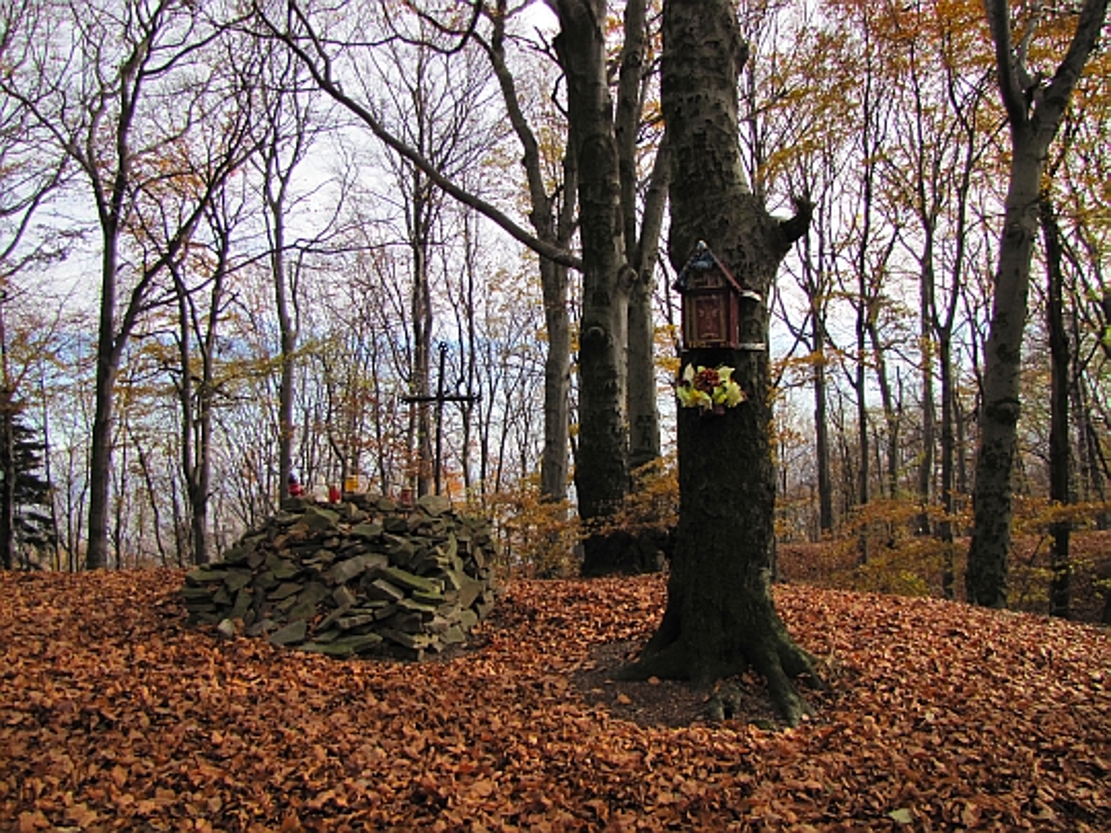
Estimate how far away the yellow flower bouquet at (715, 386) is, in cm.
381.1
